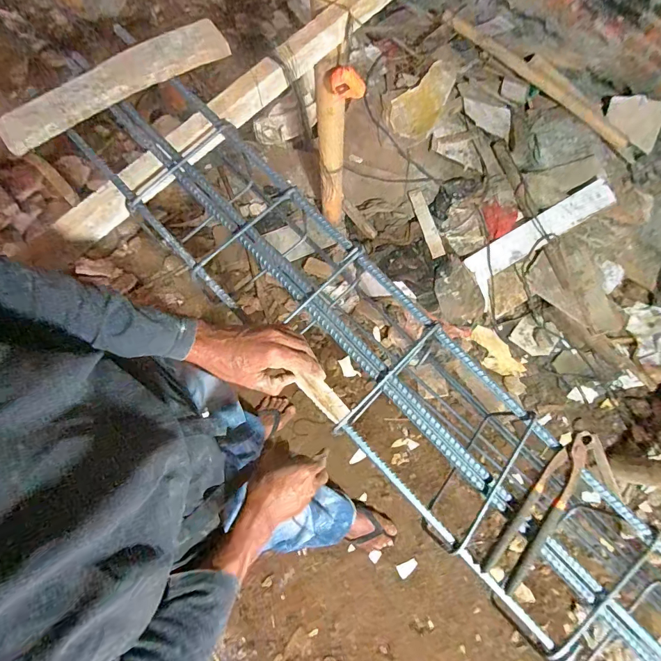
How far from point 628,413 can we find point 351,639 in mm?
1118

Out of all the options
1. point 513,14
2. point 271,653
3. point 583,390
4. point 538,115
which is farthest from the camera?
point 513,14

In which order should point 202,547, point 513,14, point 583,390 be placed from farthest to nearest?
point 513,14, point 583,390, point 202,547

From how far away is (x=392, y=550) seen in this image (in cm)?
116.0

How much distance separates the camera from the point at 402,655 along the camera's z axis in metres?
1.081

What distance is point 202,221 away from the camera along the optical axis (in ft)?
5.138

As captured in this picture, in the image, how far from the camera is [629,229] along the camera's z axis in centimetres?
140.5

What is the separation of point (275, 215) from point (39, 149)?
0.980 meters

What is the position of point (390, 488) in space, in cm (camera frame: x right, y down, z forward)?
(19.0, 50.1, 122.1)

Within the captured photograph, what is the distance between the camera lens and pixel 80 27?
69.94 inches

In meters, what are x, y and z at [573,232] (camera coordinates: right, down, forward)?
(0.845, -0.340, 1.342)

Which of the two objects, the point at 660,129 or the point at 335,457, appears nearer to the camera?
the point at 335,457

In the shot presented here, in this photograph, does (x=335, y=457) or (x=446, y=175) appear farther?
(x=446, y=175)

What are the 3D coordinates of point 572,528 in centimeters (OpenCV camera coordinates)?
(75.0, 61.4, 119.8)

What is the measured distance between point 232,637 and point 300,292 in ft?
3.623

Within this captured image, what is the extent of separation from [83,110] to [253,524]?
2.168ft

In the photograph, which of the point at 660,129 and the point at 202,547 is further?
the point at 660,129

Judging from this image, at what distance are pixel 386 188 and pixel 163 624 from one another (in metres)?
1.347

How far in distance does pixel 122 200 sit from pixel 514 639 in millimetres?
1423

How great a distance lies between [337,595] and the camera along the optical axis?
112.1 centimetres

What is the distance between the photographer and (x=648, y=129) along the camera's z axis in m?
1.461

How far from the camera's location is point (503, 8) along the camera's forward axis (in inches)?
63.97

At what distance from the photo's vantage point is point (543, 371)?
1318 mm
